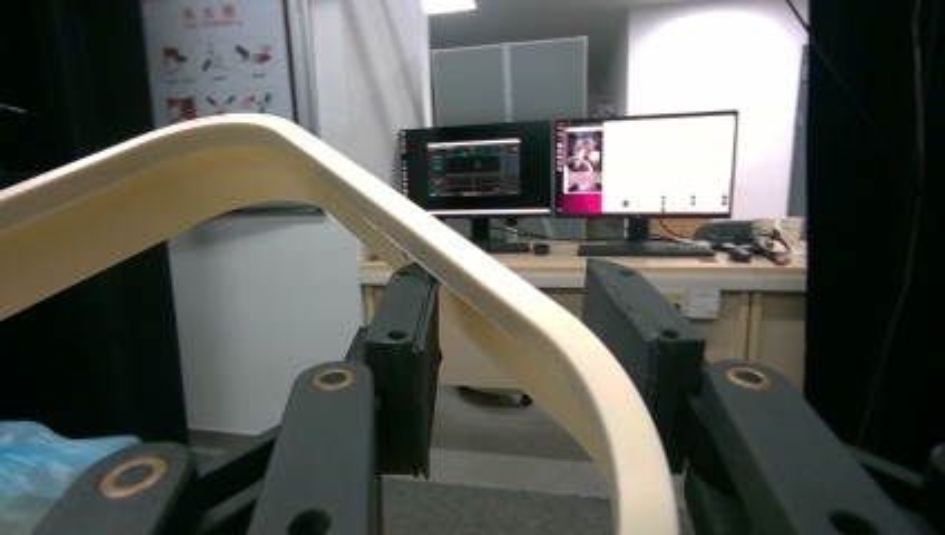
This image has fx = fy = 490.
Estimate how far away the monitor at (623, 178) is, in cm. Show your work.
Actual size ≈ 58.3 cm
Opposite edges: (556, 182), (734, 172)
Size in pixels = √((734 - 556)² + (182 - 172)²) = 178 px
Depth = focal length · actual size / size in pixels = 490 · 58.3 / 178 = 160.5 cm
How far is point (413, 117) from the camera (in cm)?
208.8
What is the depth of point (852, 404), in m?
1.06
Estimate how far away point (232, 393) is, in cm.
178.7
